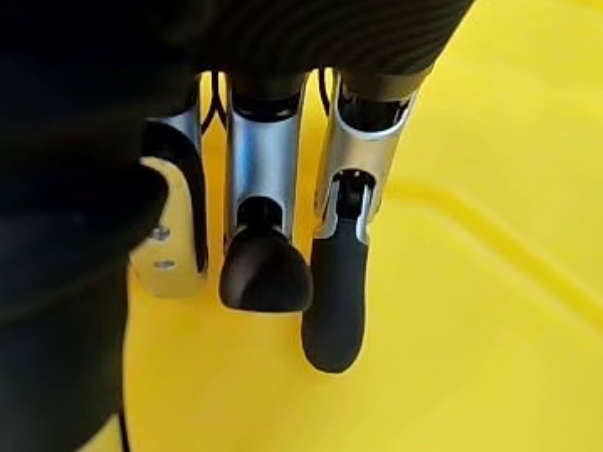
Q: the depth at pixel column 308, row 41 in centimetres? Return JSON.
A: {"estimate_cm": 7.9}
Q: How far is pixel column 308, row 41 to pixel column 121, row 98 in centimetres? Return JSON.
A: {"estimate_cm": 3.4}
Q: Guess how far pixel column 26, row 331 is from the lens. Answer in centimetres. Return JSON.
A: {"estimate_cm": 5.4}
